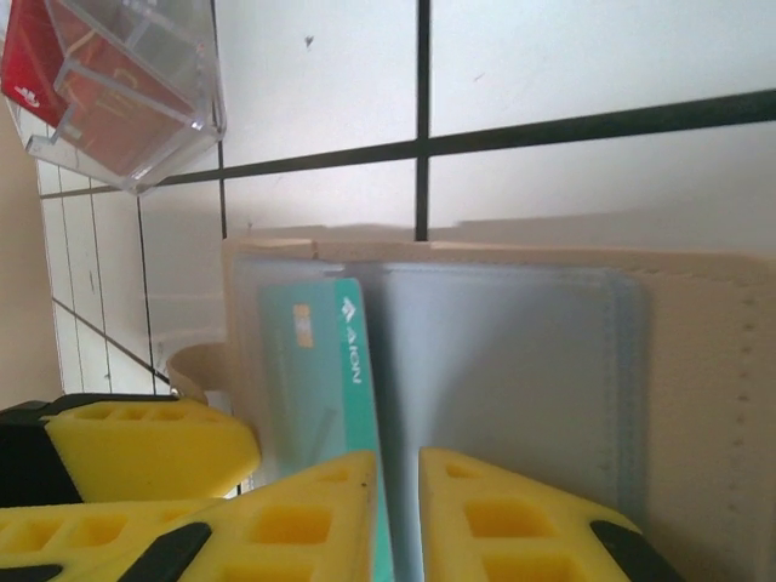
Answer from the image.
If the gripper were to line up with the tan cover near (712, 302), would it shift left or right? right
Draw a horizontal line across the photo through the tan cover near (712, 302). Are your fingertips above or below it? below
